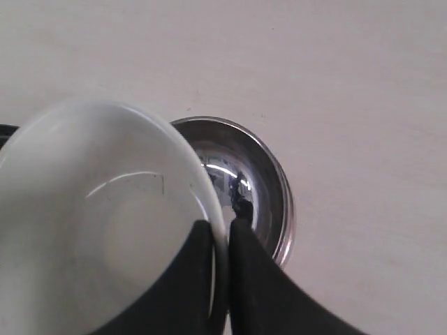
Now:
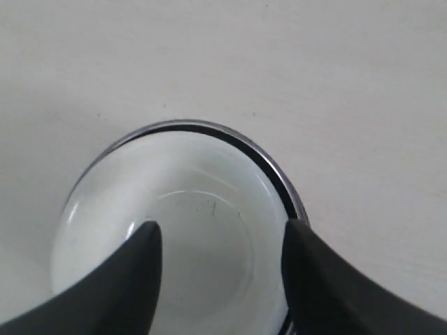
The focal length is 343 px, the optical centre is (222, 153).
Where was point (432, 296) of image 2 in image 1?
[395, 255]
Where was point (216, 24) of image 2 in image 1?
[227, 41]
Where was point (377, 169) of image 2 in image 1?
[354, 158]
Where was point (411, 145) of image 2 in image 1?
[382, 139]
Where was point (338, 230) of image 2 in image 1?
[323, 206]
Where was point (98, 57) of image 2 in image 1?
[130, 69]
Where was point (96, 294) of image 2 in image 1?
on the gripper
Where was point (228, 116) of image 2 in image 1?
[237, 117]
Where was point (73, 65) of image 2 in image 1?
[109, 76]
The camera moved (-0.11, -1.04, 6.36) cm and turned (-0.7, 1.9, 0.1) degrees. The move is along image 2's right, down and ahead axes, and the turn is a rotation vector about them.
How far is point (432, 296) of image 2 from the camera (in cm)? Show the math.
Same point in image 1: (395, 255)
Lens distortion: small
With the camera's turn undone = (395, 255) rotated by (0.7, -1.9, -0.1) degrees = (381, 249)
Parallax in x = 381 - 432 = -51 px
Pixels from centre = 381 - 222 = 159 px
Depth = (focal length × move right - pixels from centre × move ahead) / parallax = (343 × (-0.11) - 159 × 6.36) / (-51) = (-37.73 - 1011.24) / (-51) = -1048.97 / (-51) = 20.6 cm
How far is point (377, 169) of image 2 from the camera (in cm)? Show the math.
Same point in image 1: (354, 158)
Lens distortion: small
With the camera's turn undone = (354, 158) rotated by (0.7, -1.9, -0.1) degrees = (341, 154)
Parallax in x = 341 - 377 = -36 px
Pixels from centre = 341 - 222 = 119 px
Depth = (focal length × move right - pixels from centre × move ahead) / parallax = (343 × (-0.11) - 119 × 6.36) / (-36) = (-37.73 - 756.84) / (-36) = -794.57 / (-36) = 22.1 cm
